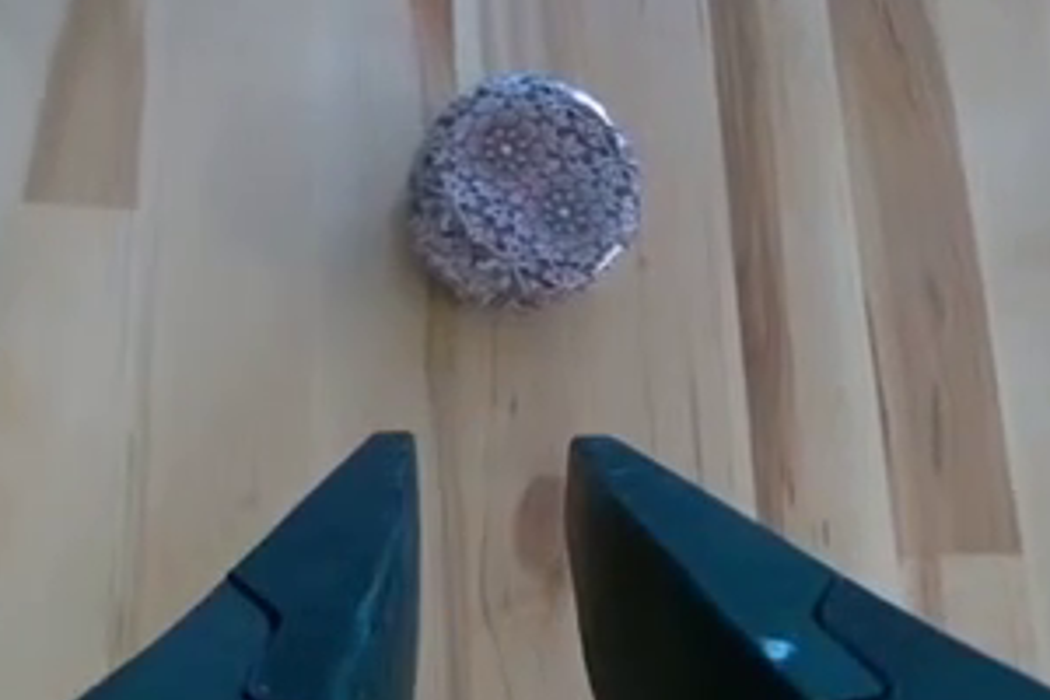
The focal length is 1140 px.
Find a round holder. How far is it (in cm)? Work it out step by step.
Location: (526, 169)
Opposite edges: (525, 75), (525, 306)
Apparent size = 306 - 75 = 231 px
Physical size ≈ 6.4 cm
Distance = focal length · physical size / apparent size = 1140 · 6.4 / 231 = 31.6 cm
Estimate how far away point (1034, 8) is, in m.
0.406
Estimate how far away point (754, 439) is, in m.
0.342
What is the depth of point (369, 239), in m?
0.335
